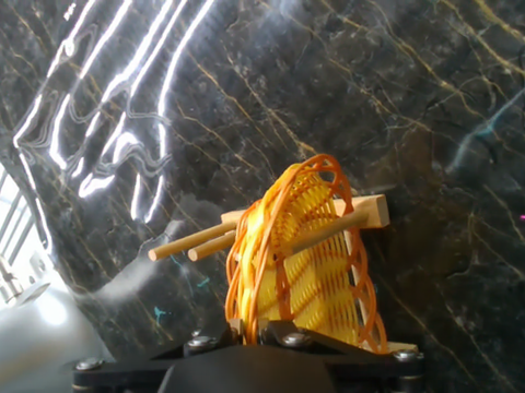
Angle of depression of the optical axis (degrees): 50°
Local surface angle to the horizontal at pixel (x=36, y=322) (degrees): 69°
